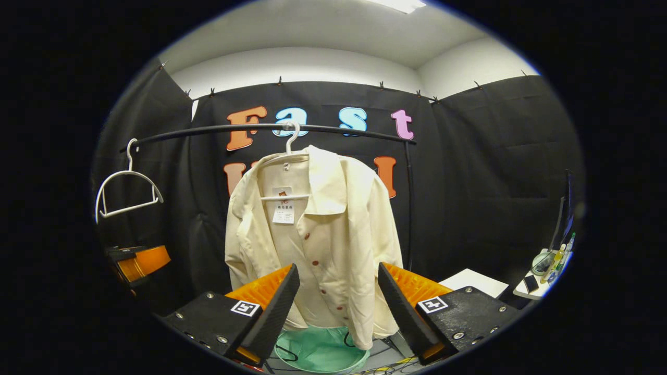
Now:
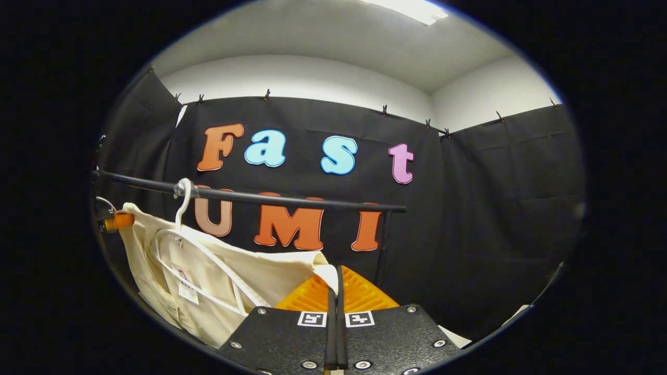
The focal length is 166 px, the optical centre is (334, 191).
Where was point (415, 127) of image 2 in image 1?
[408, 97]
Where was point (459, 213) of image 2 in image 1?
[458, 163]
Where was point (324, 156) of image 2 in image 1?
[341, 123]
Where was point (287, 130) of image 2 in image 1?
[306, 106]
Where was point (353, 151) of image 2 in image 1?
[363, 118]
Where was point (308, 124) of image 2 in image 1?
[322, 100]
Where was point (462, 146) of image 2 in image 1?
[450, 109]
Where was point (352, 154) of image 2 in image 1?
[363, 120]
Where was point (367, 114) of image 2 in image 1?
[368, 89]
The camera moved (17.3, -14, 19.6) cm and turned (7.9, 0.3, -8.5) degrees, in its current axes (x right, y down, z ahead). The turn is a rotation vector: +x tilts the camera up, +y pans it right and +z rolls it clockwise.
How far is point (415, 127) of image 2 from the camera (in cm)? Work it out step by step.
Match in image 1: (408, 97)
Lens distortion: too large to triangulate
Estimated depth ≈ 115.8 cm
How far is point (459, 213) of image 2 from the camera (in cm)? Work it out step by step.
Match in image 1: (458, 163)
Lens distortion: too large to triangulate
Estimated depth ≈ 96.3 cm
